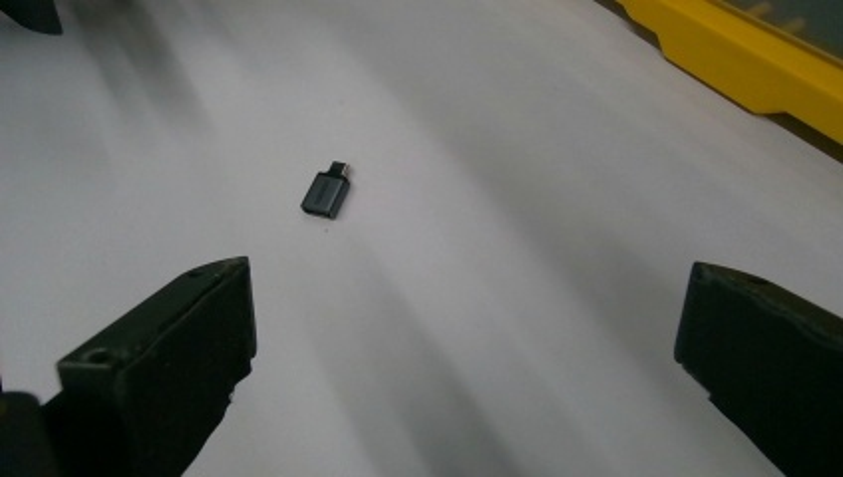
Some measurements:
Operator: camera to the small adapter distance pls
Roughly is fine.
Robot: 7 inches.
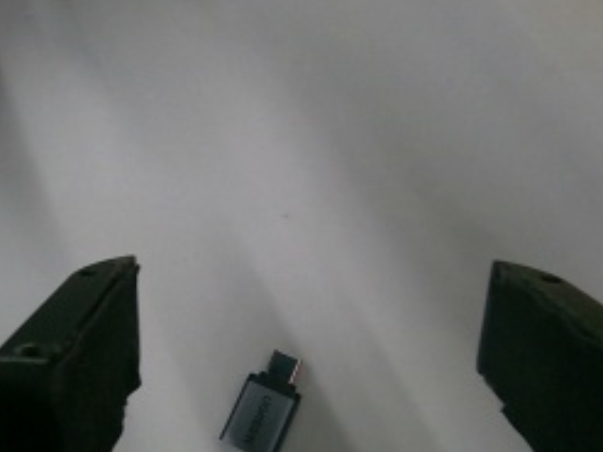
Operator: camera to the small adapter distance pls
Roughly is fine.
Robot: 5 inches.
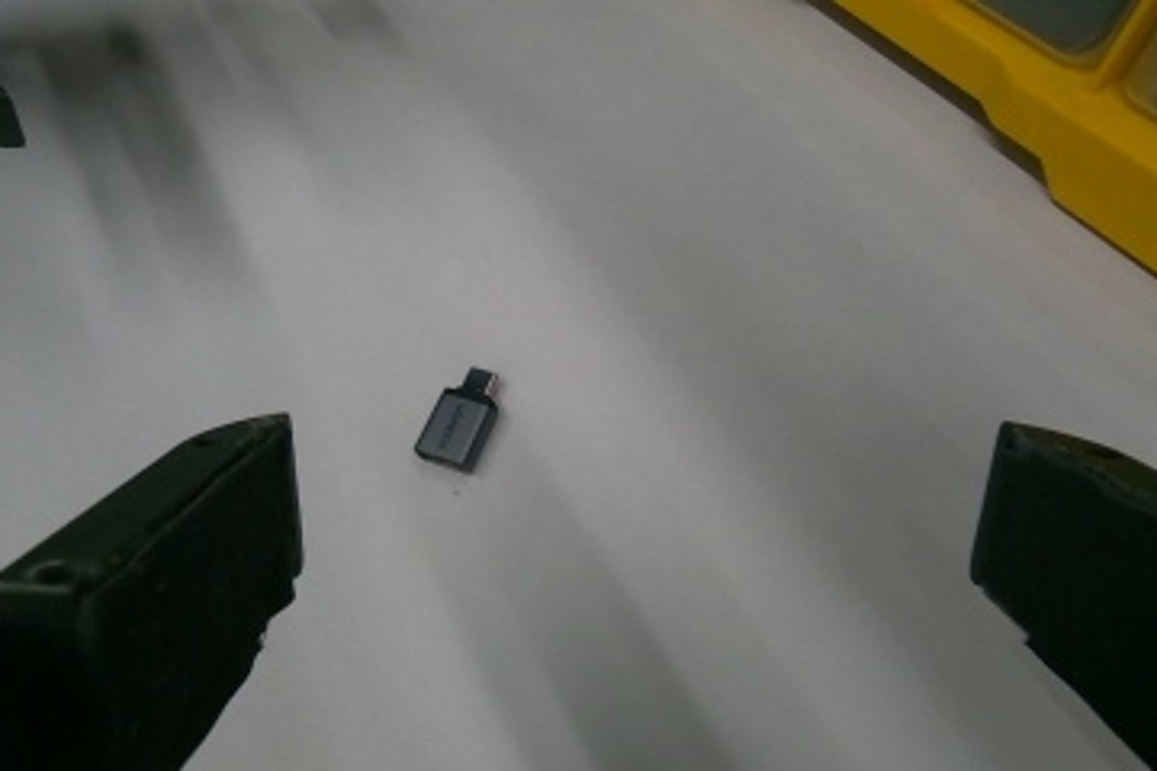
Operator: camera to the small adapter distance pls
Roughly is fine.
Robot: 7 inches.
